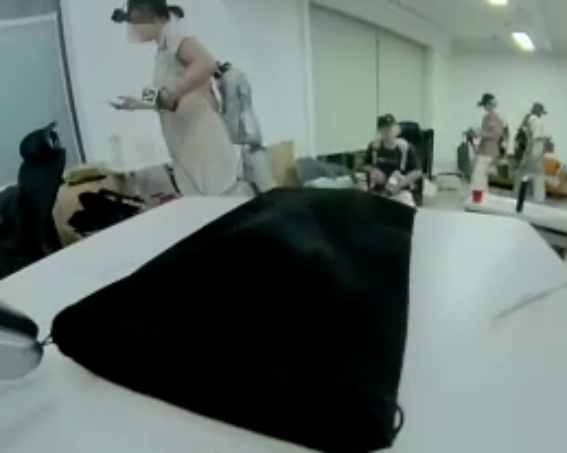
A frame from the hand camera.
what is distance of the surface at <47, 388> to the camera 7.5 in
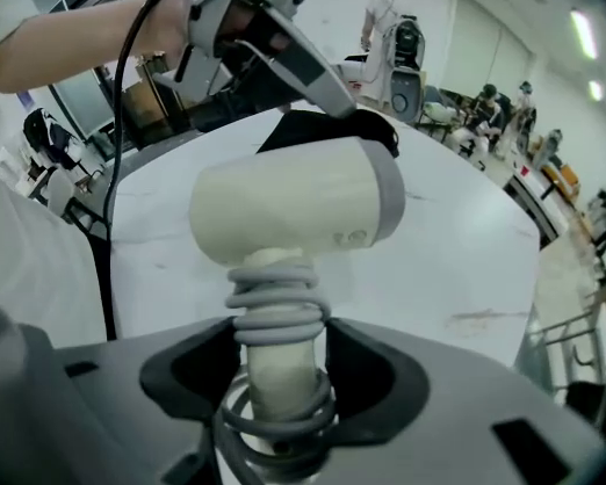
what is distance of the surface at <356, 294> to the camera 6.9 in
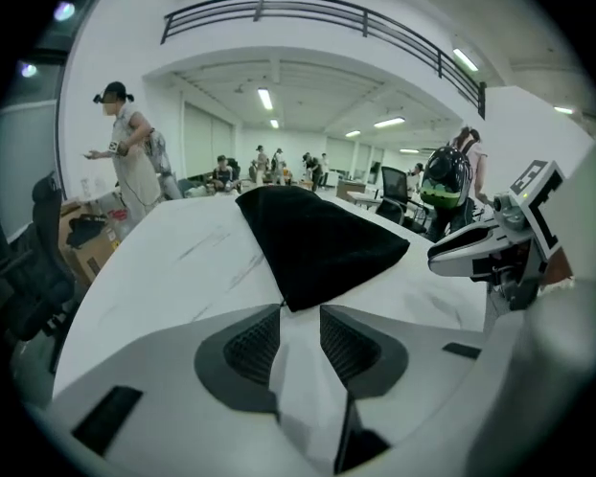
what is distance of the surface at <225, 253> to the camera 8.6 in
